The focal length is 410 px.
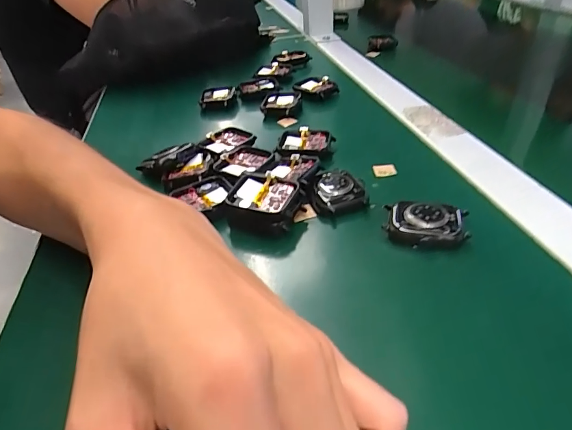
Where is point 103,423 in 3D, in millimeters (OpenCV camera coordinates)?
(-53, 61, 118)

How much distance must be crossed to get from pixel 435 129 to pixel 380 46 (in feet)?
0.879

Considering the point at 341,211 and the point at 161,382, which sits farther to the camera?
the point at 341,211

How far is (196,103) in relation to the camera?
441 mm

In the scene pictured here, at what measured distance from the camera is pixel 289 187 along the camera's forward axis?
0.265m

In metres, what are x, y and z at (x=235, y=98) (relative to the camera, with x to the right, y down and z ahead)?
(-0.055, -0.128, 0.446)

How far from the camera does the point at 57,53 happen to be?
33.97 inches

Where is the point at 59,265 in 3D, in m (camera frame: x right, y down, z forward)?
(-0.140, 0.031, 0.251)

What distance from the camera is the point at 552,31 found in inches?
26.84

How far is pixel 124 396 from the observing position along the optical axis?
12.0cm

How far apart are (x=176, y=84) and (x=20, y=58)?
24.98 inches

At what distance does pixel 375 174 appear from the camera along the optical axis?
0.305 m

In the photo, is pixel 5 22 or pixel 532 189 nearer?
pixel 532 189

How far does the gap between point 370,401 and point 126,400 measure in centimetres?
8.1

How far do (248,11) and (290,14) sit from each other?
35.5 centimetres

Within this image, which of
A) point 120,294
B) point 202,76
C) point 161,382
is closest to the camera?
point 161,382

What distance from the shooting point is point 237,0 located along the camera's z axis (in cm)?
61.0

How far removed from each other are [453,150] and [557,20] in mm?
550

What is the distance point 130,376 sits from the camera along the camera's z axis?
0.120m

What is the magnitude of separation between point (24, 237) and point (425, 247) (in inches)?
71.21

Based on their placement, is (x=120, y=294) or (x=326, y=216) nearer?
(x=120, y=294)

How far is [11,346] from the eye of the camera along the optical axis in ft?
0.679

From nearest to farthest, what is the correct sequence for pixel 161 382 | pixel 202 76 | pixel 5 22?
1. pixel 161 382
2. pixel 202 76
3. pixel 5 22
